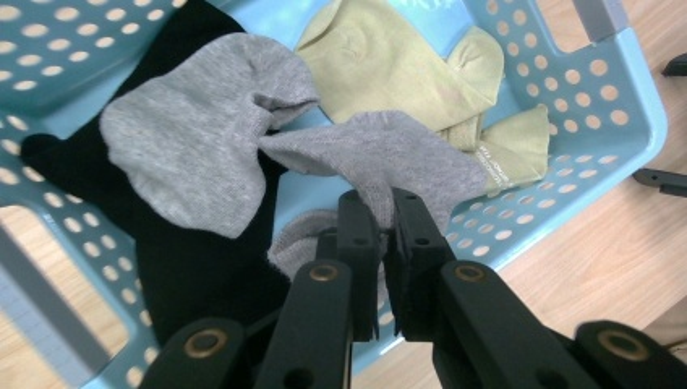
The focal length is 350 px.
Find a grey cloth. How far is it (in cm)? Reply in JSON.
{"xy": [185, 125], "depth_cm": 17.2}
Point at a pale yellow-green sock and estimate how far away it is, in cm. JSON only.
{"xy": [379, 70], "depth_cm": 22.6}
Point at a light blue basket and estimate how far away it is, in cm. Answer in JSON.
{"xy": [72, 41], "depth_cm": 17.0}
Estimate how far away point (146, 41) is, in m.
0.200
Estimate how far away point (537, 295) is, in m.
0.272
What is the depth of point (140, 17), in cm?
18.2
